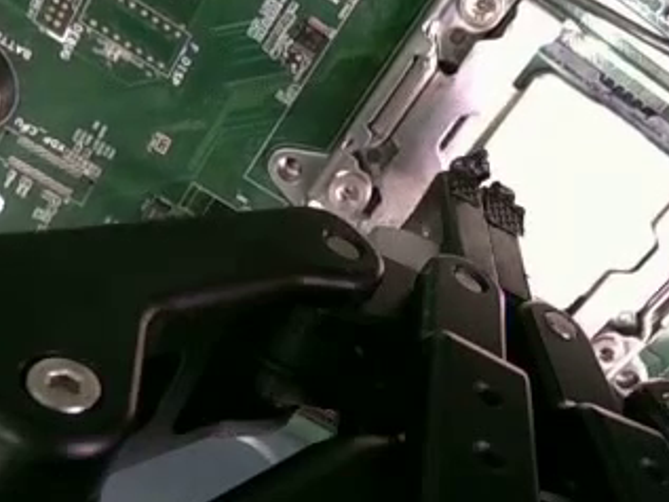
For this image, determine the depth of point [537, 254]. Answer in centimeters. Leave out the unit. 17.4
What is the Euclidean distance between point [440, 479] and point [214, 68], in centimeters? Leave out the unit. 11.7
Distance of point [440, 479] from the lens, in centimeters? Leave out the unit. 7.6
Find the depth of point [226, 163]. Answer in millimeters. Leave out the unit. 181
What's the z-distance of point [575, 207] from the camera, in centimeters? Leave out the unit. 16.8
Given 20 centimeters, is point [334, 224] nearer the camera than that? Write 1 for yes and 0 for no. 1
